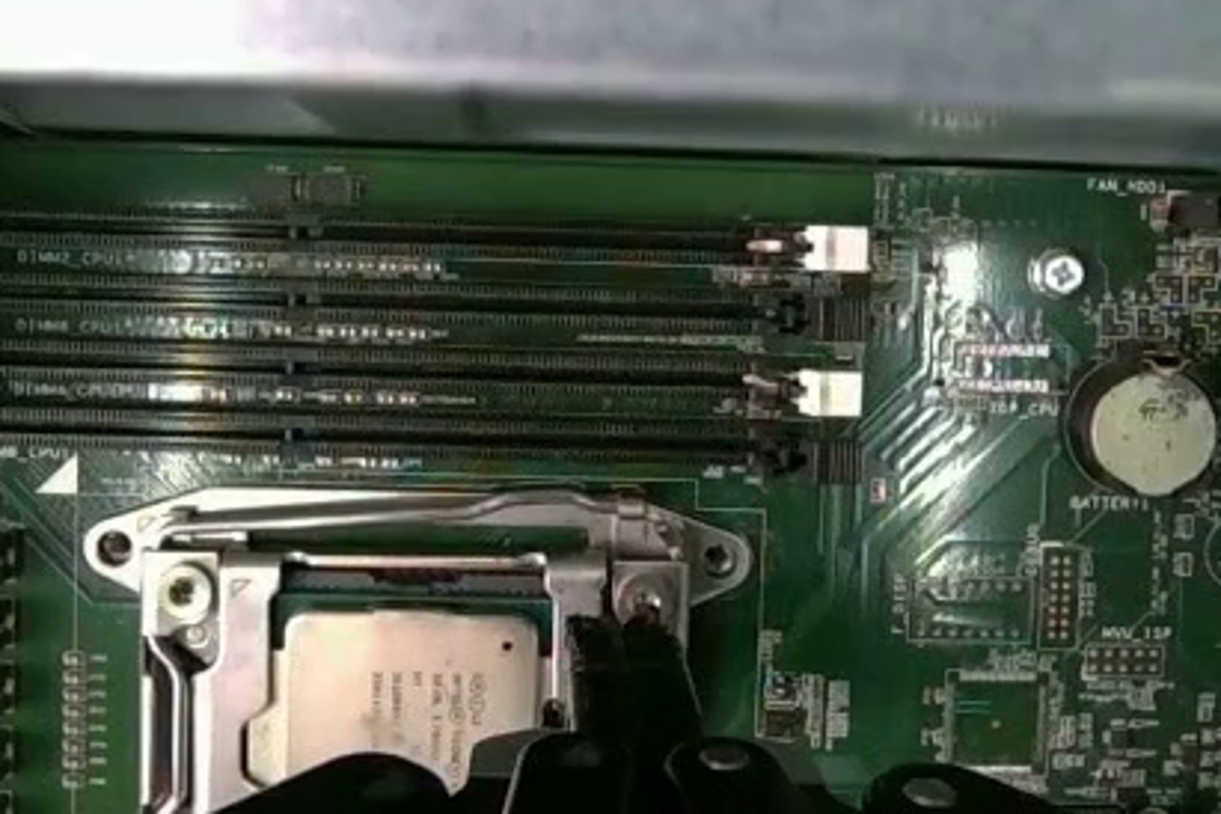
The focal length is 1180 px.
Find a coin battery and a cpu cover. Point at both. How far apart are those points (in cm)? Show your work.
Coin battery: pixel (1154, 423), depth ≈ 18.1 cm
Cpu cover: pixel (417, 536), depth ≈ 18.1 cm
Offset in the image plane ≈ 11.5 cm
Depth offset = 18.1 − 18.1 = 0.0 cm
Distance = √(offset in the image plane² + depth offset²) = √(11.5² + 0.0²) = 11.5 cm
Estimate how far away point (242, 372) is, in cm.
18.1
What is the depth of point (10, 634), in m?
0.181
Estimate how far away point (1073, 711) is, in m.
0.188
